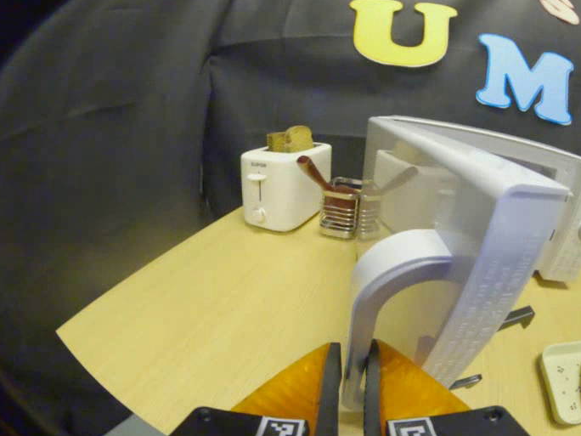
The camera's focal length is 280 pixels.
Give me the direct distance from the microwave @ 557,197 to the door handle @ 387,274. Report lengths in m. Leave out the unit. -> 0.075
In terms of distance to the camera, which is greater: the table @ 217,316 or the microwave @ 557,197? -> table
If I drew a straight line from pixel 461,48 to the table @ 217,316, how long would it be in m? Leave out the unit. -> 0.986
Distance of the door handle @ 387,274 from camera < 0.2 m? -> Yes
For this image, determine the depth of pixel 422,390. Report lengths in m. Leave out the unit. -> 0.079
